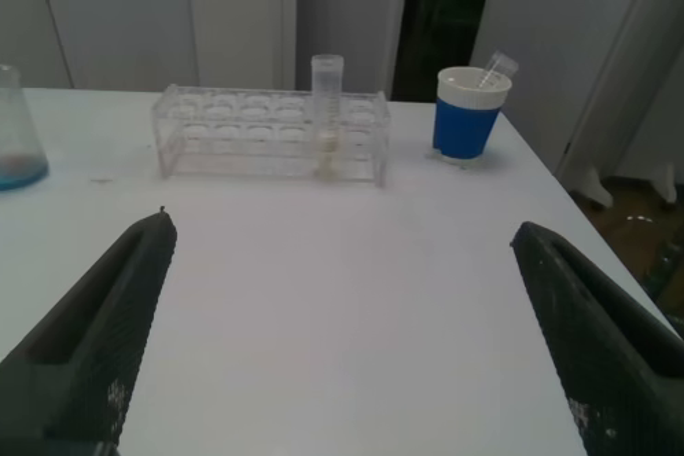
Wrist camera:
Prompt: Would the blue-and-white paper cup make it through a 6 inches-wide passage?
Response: yes

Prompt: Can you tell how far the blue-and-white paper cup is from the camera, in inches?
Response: 18.5 inches

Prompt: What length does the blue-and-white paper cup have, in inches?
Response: 4.1 inches

